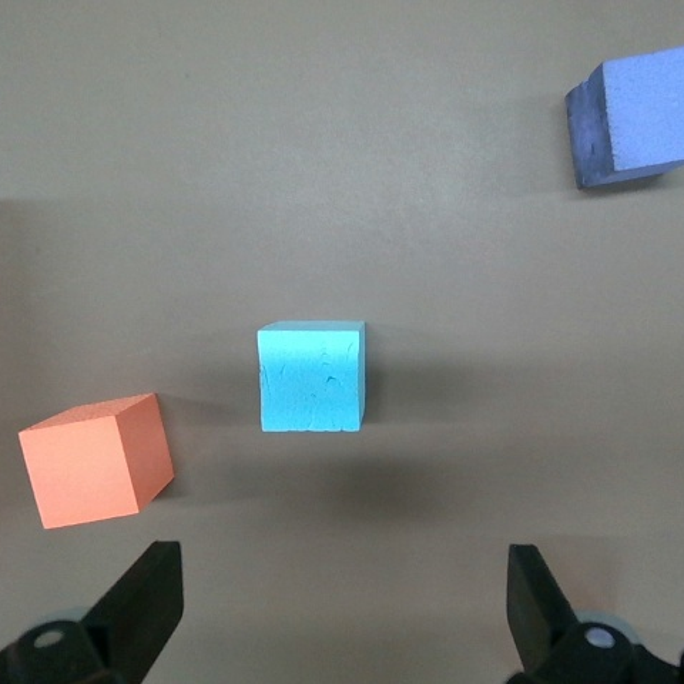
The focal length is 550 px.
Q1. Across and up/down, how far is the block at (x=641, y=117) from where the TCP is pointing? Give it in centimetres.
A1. 15.1 centimetres right / 17.5 centimetres up

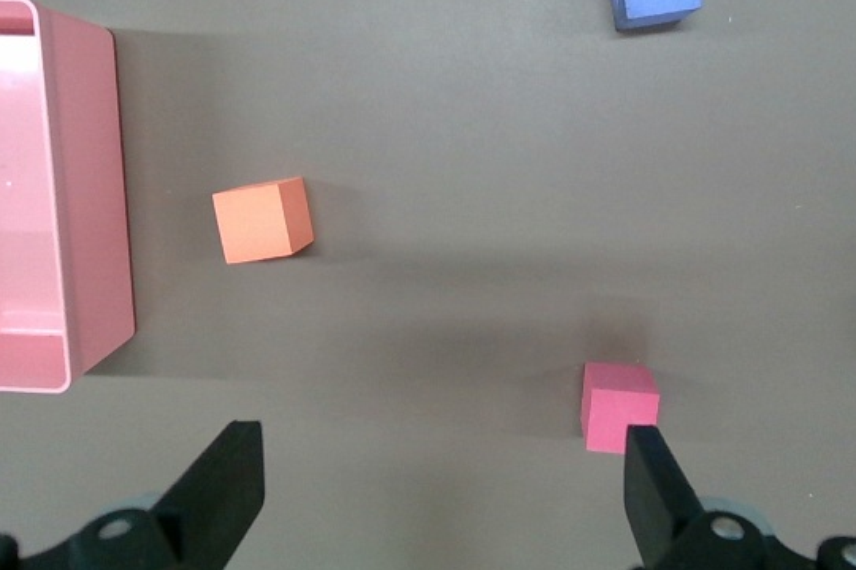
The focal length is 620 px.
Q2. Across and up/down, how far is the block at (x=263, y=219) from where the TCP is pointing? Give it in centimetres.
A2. 17.8 centimetres left / 2.0 centimetres up

